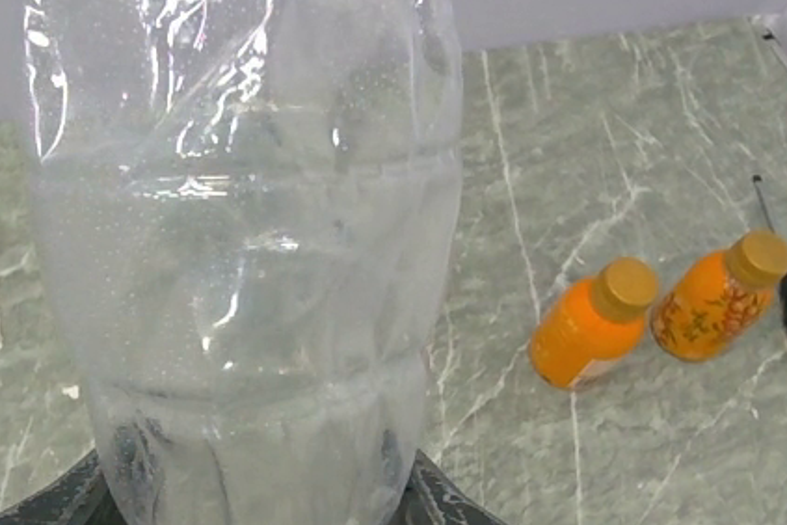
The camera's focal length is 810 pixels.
**Question:** If the cap at 624,295 were slid straight up to the top edge of the photo, would it still be in the left half?
[A] no [B] yes
**Answer:** [A] no

**Question:** Which vertical edge of the frame is the closest one to the orange bottle at 590,328, left or right?
[A] left [B] right
**Answer:** [B] right

